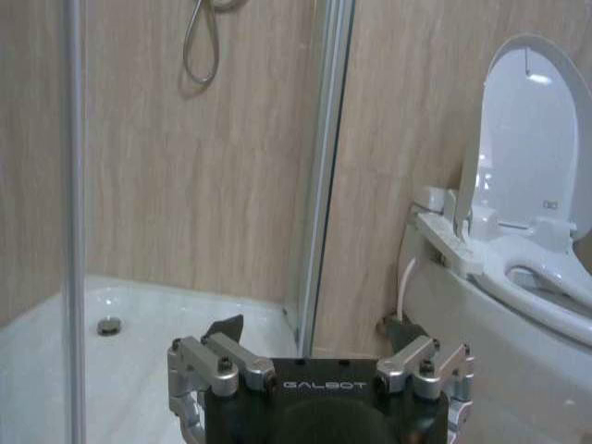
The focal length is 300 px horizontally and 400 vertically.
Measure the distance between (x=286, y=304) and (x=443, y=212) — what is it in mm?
606

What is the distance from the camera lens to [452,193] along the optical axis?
38.43 inches

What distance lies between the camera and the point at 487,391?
76.8cm

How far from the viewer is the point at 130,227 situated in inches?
42.80

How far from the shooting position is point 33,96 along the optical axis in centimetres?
83.9

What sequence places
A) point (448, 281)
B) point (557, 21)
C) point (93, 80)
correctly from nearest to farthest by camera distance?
point (448, 281), point (93, 80), point (557, 21)

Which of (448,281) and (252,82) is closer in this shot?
(448,281)

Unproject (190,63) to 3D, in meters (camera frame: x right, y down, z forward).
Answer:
(-0.391, -0.424, 1.052)

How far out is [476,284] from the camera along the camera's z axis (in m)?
0.793

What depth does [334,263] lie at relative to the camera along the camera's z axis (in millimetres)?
1174

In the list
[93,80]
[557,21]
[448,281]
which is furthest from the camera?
[557,21]

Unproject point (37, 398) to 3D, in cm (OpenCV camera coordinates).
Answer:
(-63.0, 30.9, 71.6)

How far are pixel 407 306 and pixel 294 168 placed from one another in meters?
0.544

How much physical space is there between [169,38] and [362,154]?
2.451 ft

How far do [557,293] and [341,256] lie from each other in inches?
25.68

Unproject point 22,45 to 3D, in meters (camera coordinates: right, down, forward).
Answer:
(-0.739, -0.356, 0.798)

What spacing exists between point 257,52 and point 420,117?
63.1 cm

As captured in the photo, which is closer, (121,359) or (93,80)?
(121,359)

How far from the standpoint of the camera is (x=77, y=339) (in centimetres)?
46.1

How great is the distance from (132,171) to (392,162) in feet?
3.124

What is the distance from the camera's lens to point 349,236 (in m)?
1.168

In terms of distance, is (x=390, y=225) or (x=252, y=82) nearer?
(x=252, y=82)

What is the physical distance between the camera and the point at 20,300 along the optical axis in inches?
33.78
